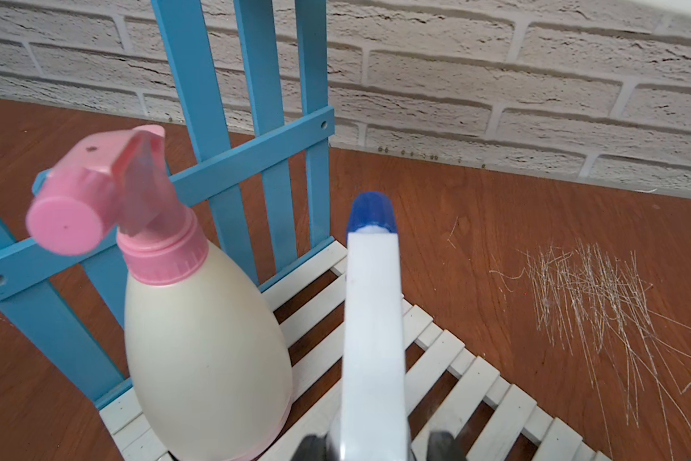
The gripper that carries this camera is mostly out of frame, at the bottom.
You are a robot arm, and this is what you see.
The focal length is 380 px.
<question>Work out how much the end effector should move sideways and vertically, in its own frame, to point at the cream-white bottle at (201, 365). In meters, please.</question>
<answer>0.089 m left, then 0.049 m down</answer>
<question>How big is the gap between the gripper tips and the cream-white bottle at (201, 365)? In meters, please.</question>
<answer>0.129 m</answer>
